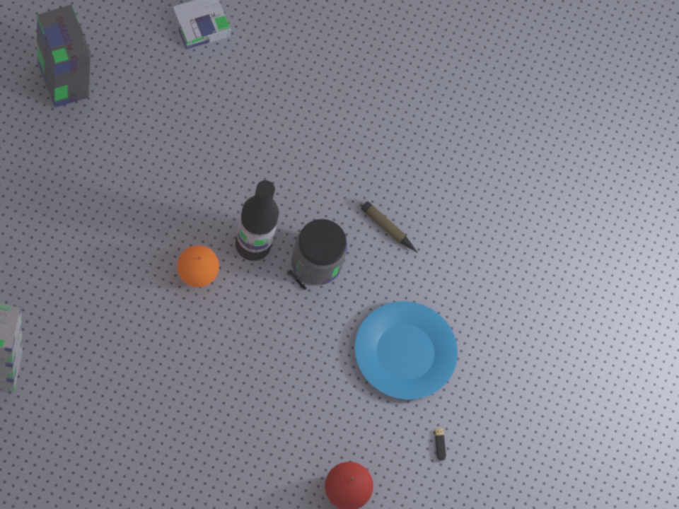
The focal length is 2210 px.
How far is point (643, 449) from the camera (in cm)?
362.0
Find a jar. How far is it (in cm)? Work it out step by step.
Pixel: (319, 252)
Edge pixels: (295, 245), (343, 258)
Span in the image = √((343 - 295)² + (258 - 245)²) = 50 px
True span ≈ 8.2 cm
Depth = focal length · true span / span in the image = 2210 · 8.2 / 50 = 362.4 cm
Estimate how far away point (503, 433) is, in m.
3.60
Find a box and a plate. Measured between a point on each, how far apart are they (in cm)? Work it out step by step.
Box: at (200, 22), depth ≈ 378.3 cm
Plate: at (406, 350), depth ≈ 363.1 cm
Gap in the image plane ≈ 65.6 cm
Depth gap = 378.3 - 363.1 = 15.2 cm
Straight-line distance = √(gap in the image plane² + depth gap²) = √(65.6² + 15.2²) = 67.3 cm
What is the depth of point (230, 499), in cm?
350.4
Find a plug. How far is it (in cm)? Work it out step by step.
Pixel: (440, 444)
Edge pixels: (438, 428), (441, 460)
Span in the image = √((441 - 438)² + (460 - 428)²) = 32 px
True span ≈ 5.3 cm
Depth = focal length · true span / span in the image = 2210 · 5.3 / 32 = 366.0 cm
